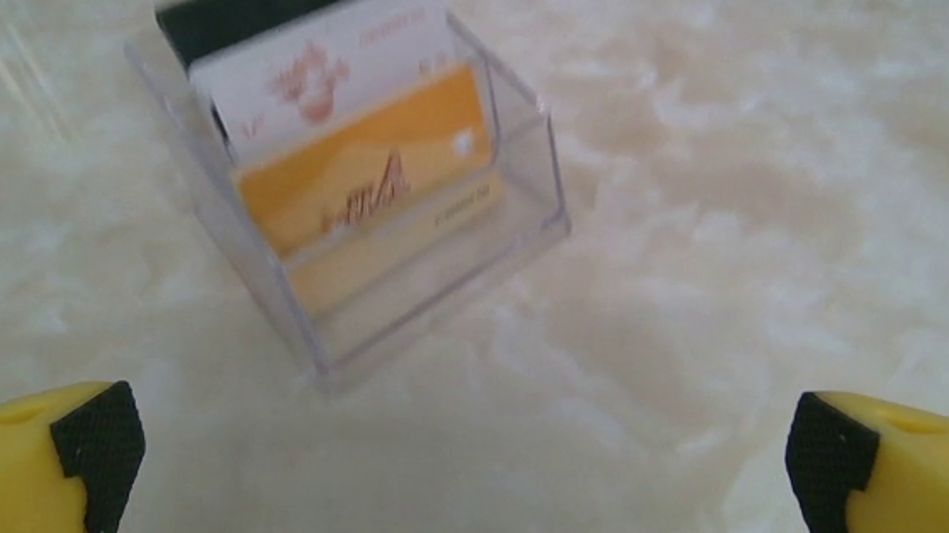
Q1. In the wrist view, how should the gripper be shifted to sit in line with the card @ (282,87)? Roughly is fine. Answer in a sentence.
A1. Centering the claw on the card @ (282,87) means moving it 6 cm left and 1 cm up.

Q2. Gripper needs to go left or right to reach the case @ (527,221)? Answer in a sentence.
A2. Relative to the end effector, the case falls on the right.

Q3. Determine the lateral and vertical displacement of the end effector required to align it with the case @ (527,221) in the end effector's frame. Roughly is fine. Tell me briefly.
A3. Move the gripper 2 cm right and 5 cm down.

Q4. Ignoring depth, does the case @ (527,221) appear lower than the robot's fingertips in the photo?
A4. No.

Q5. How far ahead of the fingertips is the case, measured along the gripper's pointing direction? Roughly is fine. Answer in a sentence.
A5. Along where the gripper points, the separation between its tips and the case is 15 cm.

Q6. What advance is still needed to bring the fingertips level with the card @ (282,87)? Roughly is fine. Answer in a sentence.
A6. The approach depth from the fingertips to the card @ (282,87) is about 13 cm.

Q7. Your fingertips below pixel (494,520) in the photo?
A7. No.

